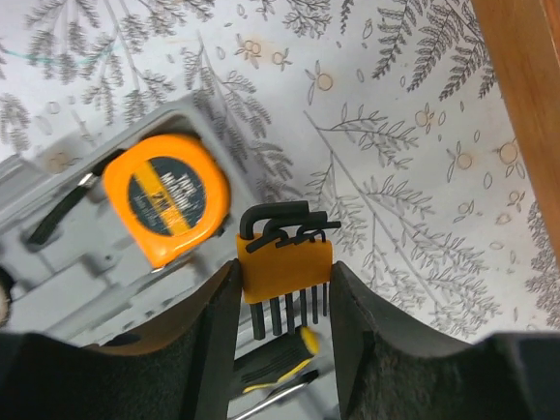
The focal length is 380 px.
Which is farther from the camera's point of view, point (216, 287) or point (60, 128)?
point (60, 128)

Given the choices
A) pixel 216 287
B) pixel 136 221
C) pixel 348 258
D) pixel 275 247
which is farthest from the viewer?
pixel 348 258

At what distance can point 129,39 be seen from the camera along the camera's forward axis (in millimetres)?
203

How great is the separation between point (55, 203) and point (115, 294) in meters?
0.063

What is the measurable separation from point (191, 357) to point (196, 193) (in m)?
0.128

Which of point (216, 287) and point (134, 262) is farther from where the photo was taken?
point (134, 262)

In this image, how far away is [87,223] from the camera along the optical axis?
0.212 metres

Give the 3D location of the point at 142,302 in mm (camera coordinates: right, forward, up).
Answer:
(-77, 212, -52)

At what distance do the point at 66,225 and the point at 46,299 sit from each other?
0.044 m

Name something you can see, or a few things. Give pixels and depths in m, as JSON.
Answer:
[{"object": "open tool case", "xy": [78, 239], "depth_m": 0.215}, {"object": "tape measure", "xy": [168, 203], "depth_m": 0.191}]

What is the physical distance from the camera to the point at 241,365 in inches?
8.23

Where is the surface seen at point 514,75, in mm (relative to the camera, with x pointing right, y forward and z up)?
(114, 182, 65)

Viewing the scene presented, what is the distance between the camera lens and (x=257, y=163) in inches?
8.35

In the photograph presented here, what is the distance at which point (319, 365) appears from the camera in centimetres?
22.4

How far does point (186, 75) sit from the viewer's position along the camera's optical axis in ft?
0.674

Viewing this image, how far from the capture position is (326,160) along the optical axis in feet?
0.689

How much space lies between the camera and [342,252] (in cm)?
21.9

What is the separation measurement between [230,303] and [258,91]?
0.130m
